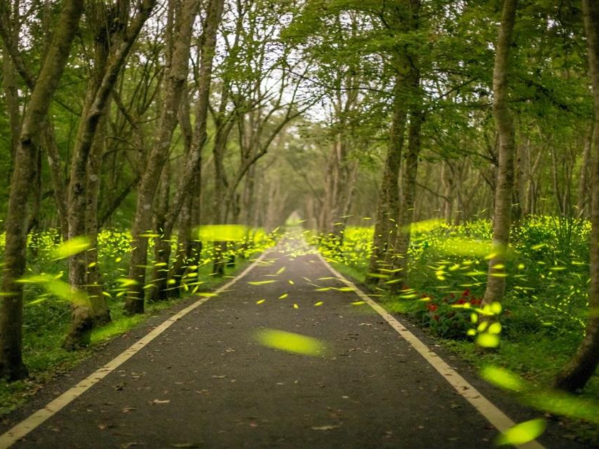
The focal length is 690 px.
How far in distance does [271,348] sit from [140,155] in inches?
368

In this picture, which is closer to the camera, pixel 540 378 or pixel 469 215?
pixel 540 378

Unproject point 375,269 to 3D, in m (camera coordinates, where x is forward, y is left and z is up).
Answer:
(18.77, -2.04, -1.22)

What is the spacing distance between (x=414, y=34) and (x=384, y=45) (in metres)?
0.93

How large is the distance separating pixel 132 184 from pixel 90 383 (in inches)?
614

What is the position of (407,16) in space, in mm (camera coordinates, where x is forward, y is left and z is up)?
(15393, -2382, 4591)

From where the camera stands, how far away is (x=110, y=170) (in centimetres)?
2915

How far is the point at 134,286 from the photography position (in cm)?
1283

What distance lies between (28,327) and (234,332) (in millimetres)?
3458

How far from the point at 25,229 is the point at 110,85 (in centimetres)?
251

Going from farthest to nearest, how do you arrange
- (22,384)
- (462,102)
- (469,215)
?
(469,215), (462,102), (22,384)

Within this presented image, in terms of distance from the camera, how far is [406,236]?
15589 mm

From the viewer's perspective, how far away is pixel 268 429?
528 centimetres

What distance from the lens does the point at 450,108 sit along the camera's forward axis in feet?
51.0

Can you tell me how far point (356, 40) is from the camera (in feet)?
47.4

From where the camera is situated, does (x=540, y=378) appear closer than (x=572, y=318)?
Yes

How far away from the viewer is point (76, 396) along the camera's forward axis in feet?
20.6

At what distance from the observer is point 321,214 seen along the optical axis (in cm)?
5451

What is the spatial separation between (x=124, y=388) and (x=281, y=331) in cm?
415

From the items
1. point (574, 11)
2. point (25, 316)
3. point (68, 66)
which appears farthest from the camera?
point (68, 66)

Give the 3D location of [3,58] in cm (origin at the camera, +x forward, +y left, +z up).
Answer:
(1593, 690, 389)

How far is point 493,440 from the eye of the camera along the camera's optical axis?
196 inches

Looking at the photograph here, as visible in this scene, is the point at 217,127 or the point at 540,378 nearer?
the point at 540,378
